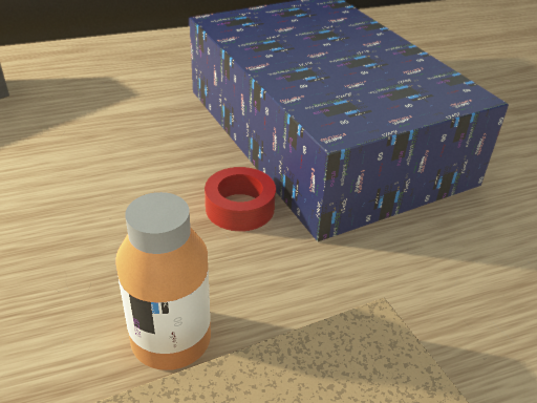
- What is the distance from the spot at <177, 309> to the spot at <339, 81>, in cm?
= 22.0
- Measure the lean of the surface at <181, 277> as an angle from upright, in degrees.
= 27
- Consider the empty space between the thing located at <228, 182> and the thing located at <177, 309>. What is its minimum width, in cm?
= 7.3
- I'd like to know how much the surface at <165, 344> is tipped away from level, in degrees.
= 90
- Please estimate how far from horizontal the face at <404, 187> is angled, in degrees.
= 90
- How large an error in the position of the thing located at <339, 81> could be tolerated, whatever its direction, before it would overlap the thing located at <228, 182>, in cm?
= 0.7
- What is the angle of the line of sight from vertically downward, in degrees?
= 51
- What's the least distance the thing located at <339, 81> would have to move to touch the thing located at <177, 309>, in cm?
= 9.8
